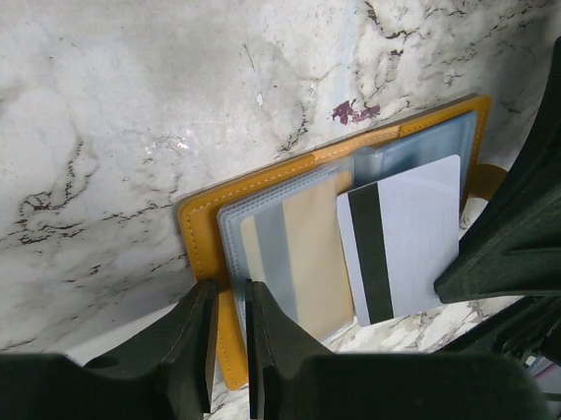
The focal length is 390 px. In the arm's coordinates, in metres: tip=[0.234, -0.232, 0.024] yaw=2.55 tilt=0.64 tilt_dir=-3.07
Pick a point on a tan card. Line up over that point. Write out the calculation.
Tan card: pixel (315, 256)
Spot straight below the gripper: (230, 287)
Offset right in the picture ~ 0.042 m
Offset up in the picture ~ 0.003 m
Picture right, in the arm's axes = (cos(yaw), sin(yaw)) = (cos(2.55), sin(2.55)) = (-0.830, 0.558)
Picture up, in the arm's axes = (-sin(yaw), cos(yaw)) = (-0.558, -0.830)
Move = offset right * picture right + offset up * picture up = 0.042 * (-0.830, 0.558) + 0.003 * (-0.558, -0.830) = (-0.037, 0.021) m
New position = tip + move = (0.234, -0.232) + (-0.037, 0.021) = (0.197, -0.211) m
Distance to move = sqrt((-0.037)**2 + 0.021**2) = 0.043 m
Already lined up (within 0.02 m)? 0.043 >= 0.02, so no
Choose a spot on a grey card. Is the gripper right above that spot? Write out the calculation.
Grey card: pixel (413, 226)
Spot straight below the gripper: (230, 287)
Offset right in the picture ~ 0.088 m
Offset up in the picture ~ 0.010 m
Picture right, in the arm's axes = (cos(yaw), sin(yaw)) = (cos(2.55), sin(2.55)) = (-0.830, 0.558)
Picture up, in the arm's axes = (-sin(yaw), cos(yaw)) = (-0.558, -0.830)
Move = offset right * picture right + offset up * picture up = 0.088 * (-0.830, 0.558) + 0.010 * (-0.558, -0.830) = (-0.079, 0.041) m
New position = tip + move = (0.234, -0.232) + (-0.079, 0.041) = (0.155, -0.191) m
Distance to move = sqrt((-0.079)**2 + 0.041**2) = 0.089 m
Lined up (within 0.02 m)? 0.089 >= 0.02, so no
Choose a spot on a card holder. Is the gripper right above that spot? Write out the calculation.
Card holder: pixel (199, 237)
Spot straight below the gripper: (230, 287)
Offset right in the picture ~ -0.009 m
Offset up in the picture ~ 0.023 m
Picture right, in the arm's axes = (cos(yaw), sin(yaw)) = (cos(2.55), sin(2.55)) = (-0.830, 0.558)
Picture up, in the arm's axes = (-sin(yaw), cos(yaw)) = (-0.558, -0.830)
Move = offset right * picture right + offset up * picture up = -0.009 * (-0.830, 0.558) + 0.023 * (-0.558, -0.830) = (-0.005, -0.024) m
New position = tip + move = (0.234, -0.232) + (-0.005, -0.024) = (0.229, -0.256) m
Distance to move = sqrt((-0.005)**2 + (-0.024)**2) = 0.025 m
Lined up (within 0.02 m)? 0.025 >= 0.02, so no
